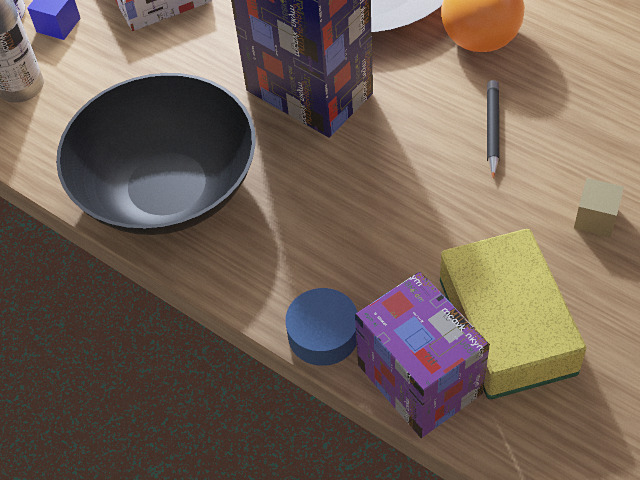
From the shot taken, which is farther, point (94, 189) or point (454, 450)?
point (94, 189)

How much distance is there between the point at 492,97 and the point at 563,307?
236 mm

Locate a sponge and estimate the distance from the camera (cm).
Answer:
[513, 311], 78.2 cm

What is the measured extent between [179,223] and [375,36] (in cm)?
29.5

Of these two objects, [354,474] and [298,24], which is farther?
[354,474]

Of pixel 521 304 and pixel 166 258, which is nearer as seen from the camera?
pixel 521 304

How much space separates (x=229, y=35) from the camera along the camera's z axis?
101.6cm

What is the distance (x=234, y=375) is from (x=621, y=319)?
904 millimetres

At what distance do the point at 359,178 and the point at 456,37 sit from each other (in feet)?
0.533

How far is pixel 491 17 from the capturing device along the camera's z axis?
3.060 feet

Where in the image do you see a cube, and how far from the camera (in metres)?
[598, 207], 0.843 metres

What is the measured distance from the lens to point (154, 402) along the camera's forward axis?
5.308 ft

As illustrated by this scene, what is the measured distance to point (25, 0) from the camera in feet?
3.478

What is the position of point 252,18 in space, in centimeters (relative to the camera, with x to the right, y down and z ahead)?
(-5.5, -18.1, 88.3)

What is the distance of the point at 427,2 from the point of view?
1004 mm

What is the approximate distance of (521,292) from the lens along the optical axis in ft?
2.594

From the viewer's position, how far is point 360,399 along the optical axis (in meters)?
0.794

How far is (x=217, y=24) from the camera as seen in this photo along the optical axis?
1026 mm

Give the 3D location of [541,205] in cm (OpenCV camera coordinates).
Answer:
(18.2, -2.8, 88.4)
